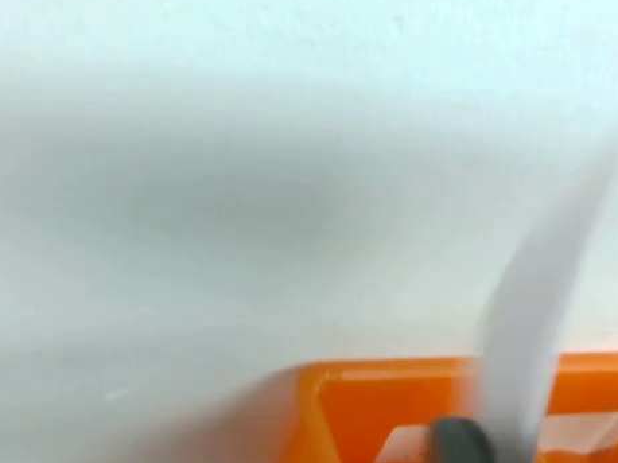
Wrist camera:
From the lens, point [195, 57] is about 164 mm away.
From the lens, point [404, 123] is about 191 mm away.
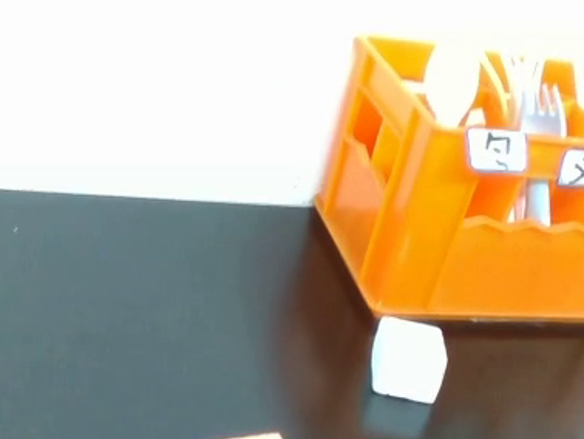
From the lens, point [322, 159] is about 662 mm away.
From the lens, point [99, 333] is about 502 mm away.
